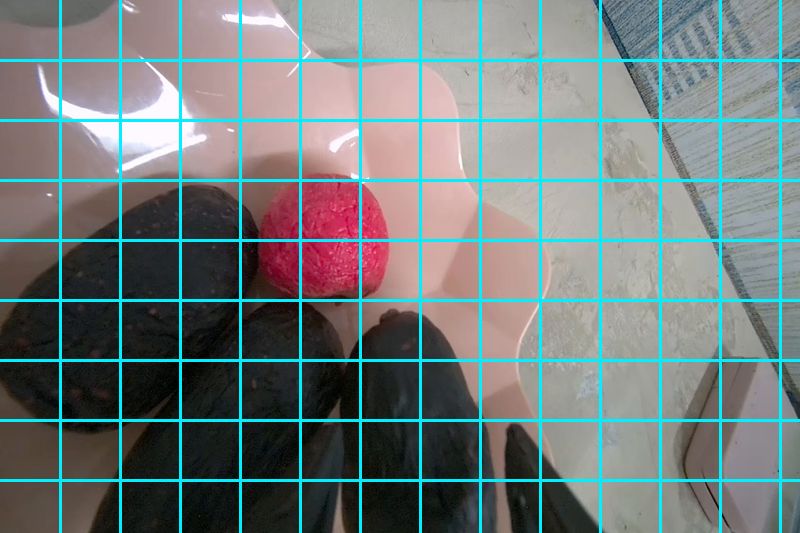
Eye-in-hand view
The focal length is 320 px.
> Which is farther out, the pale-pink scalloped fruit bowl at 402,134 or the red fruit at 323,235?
pale-pink scalloped fruit bowl
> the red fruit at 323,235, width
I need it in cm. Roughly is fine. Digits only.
5
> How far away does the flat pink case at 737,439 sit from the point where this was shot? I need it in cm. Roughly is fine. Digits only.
28
